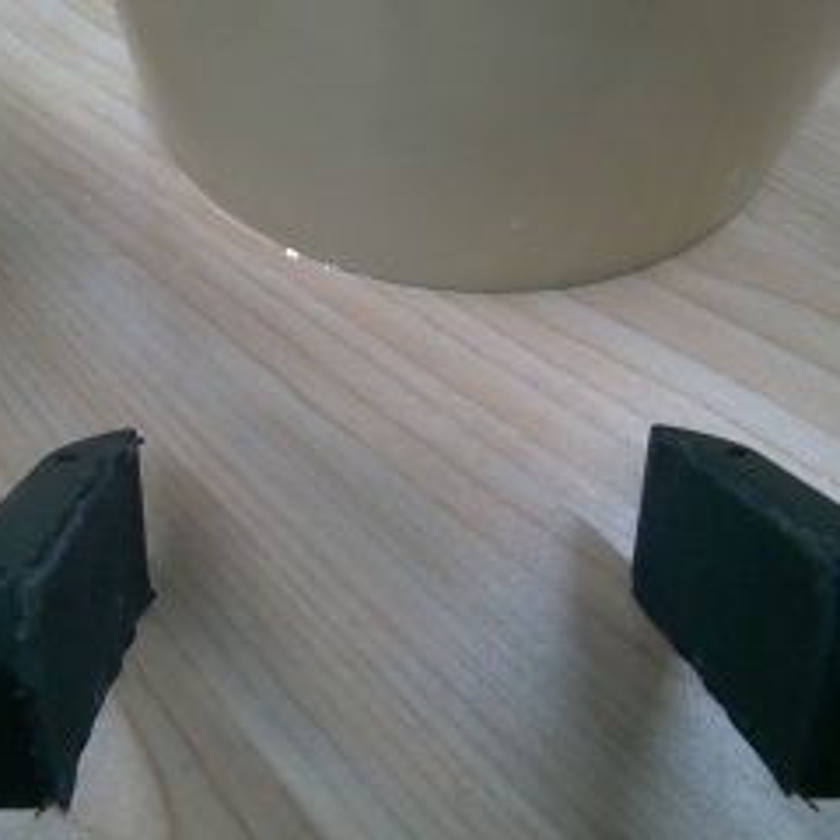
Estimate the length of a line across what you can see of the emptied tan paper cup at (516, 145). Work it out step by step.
Actual size ~ 10.6 cm
Opposite edges: (169, 145), (782, 145)
Size in pixels = 782 - 169 = 613 px
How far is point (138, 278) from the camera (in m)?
0.133
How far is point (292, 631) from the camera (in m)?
0.102
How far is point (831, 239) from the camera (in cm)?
13.8
